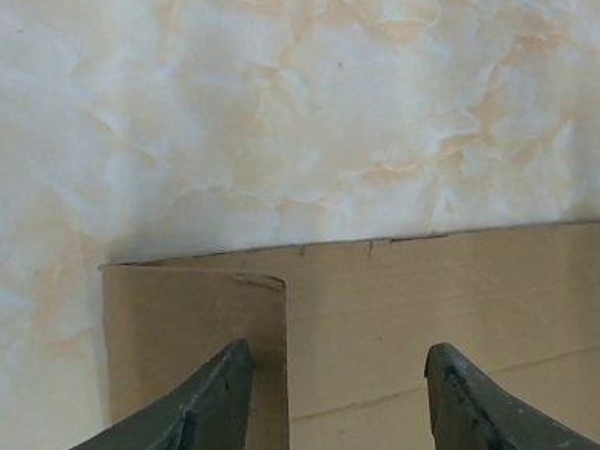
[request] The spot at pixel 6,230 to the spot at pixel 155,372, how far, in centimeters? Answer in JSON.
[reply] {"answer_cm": 5.6}
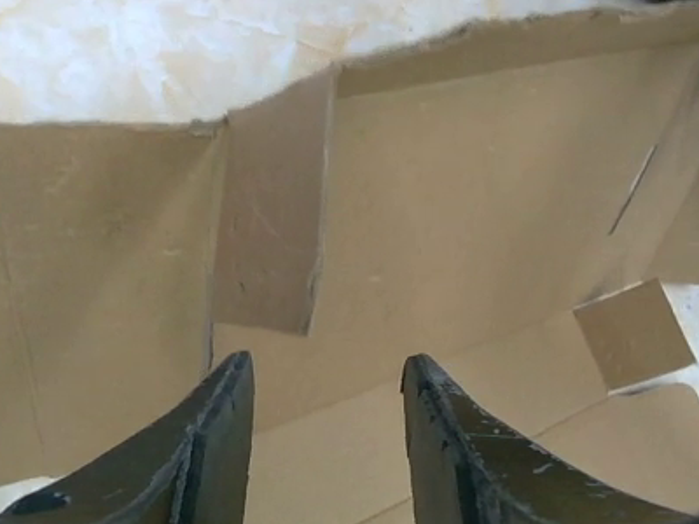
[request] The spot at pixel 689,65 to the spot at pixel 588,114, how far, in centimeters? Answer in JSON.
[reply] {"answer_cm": 5.6}
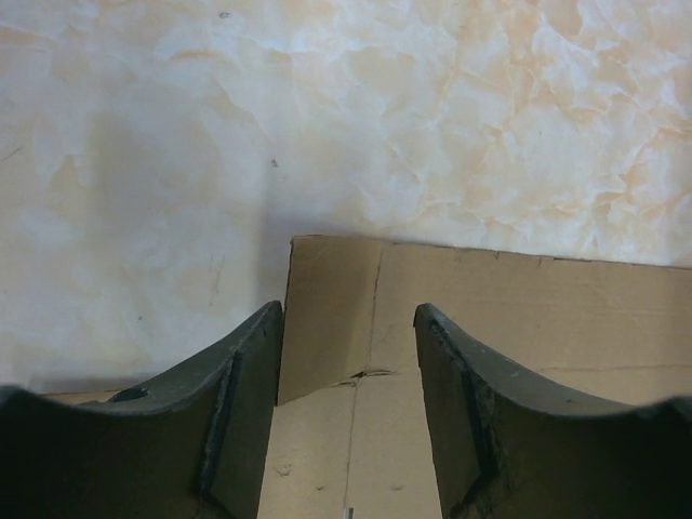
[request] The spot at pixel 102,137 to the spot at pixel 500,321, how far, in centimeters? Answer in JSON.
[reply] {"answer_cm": 19.2}
